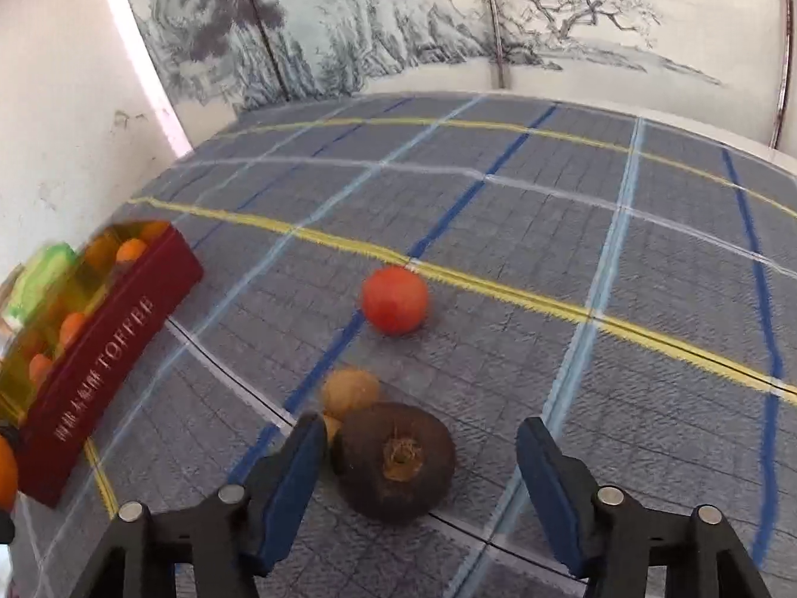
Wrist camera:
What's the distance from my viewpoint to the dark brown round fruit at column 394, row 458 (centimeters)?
10.6 centimeters or so.
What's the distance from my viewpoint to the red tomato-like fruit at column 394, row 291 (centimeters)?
15.8 centimeters or so.
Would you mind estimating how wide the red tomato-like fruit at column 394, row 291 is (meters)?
Something like 0.030 meters.
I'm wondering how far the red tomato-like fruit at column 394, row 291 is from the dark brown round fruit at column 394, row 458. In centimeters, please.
Approximately 7.6 centimeters.
